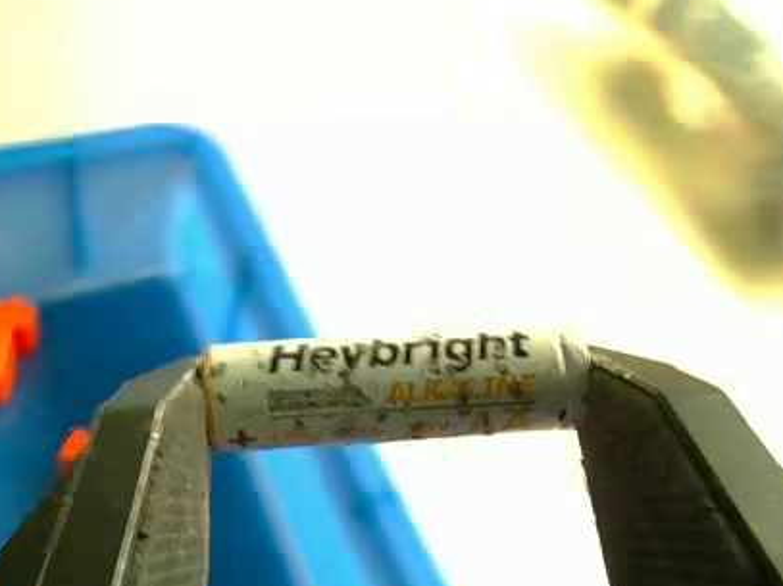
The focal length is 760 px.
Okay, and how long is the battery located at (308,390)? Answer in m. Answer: 0.046
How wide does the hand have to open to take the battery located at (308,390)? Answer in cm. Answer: 1.2
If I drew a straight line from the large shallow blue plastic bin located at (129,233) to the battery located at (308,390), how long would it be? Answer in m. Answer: 0.171
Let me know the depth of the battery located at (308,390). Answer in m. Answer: 0.095
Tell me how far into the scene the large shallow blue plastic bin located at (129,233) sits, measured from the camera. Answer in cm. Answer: 25.0
